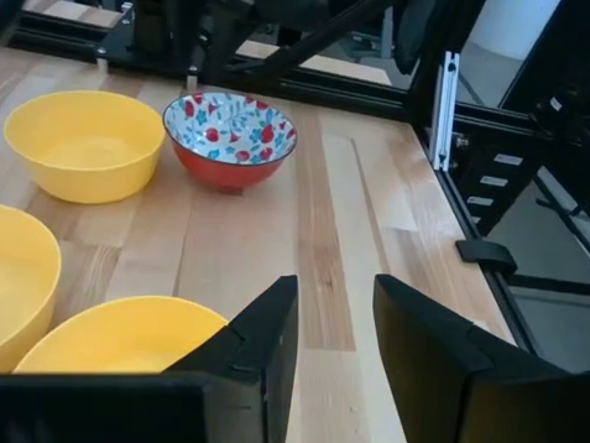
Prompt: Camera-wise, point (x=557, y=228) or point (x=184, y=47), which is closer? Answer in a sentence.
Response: Point (x=184, y=47) is closer to the camera.

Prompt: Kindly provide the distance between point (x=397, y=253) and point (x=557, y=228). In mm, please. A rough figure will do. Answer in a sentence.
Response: They're about 2189 mm apart.

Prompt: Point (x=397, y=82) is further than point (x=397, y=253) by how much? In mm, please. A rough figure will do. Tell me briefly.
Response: About 231 mm.

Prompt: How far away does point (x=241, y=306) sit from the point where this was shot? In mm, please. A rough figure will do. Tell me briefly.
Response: About 293 mm.

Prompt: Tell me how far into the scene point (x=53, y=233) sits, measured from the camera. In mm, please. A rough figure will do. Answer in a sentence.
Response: It's about 304 mm away.

